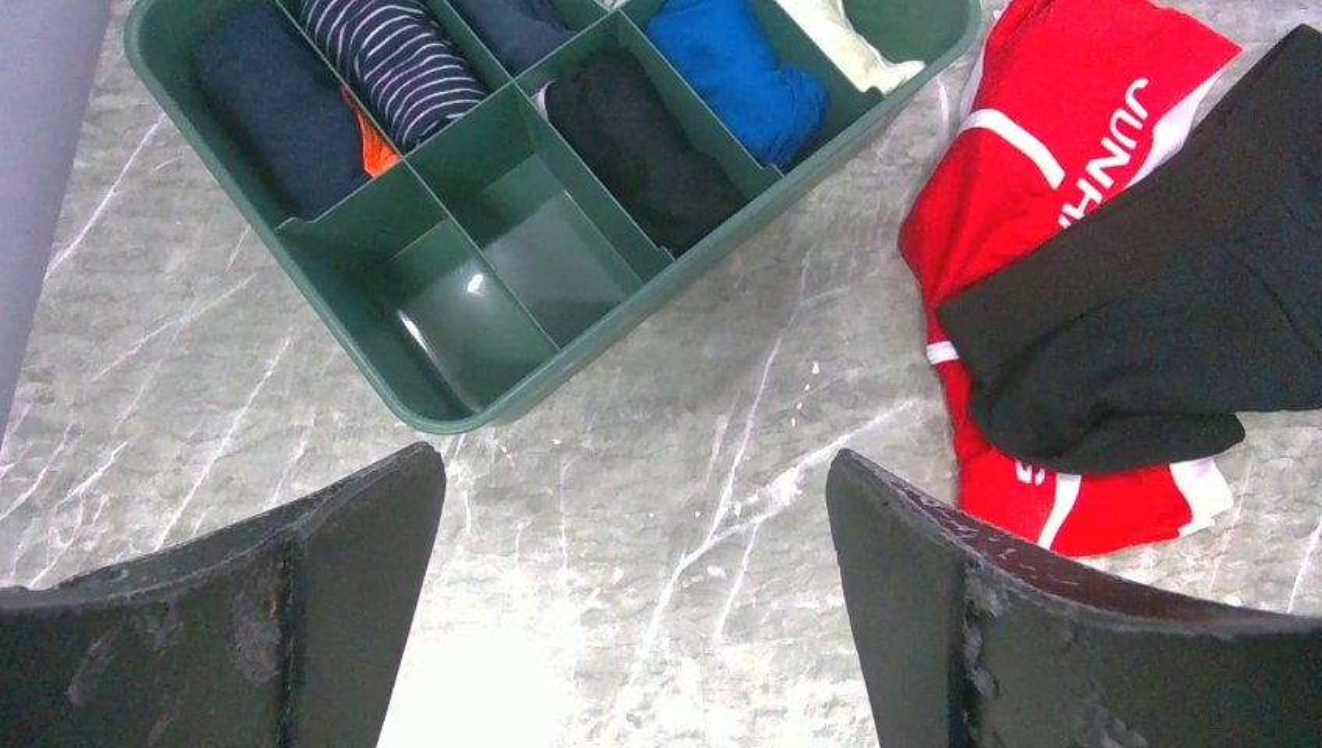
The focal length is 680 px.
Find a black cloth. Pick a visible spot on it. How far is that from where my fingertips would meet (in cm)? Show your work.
Where the fingertips would meet: at (631, 457), depth: about 14.9 cm
Black cloth: at (1140, 334), depth: about 31.8 cm
Forward = object depth - fingertip depth = 31.8 - 14.9 = 16.9 cm
Right of the fingertips: about 23.6 cm
Down from the fingertips: about -3.9 cm
Total distance = sqrt(forward^2 + right^2 + down^2) = sqrt(16.9^2 + 23.6^2 + (-3.9)^2) = 29.3 cm
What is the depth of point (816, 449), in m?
0.342
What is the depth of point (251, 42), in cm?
29.9
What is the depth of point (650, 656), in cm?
32.4
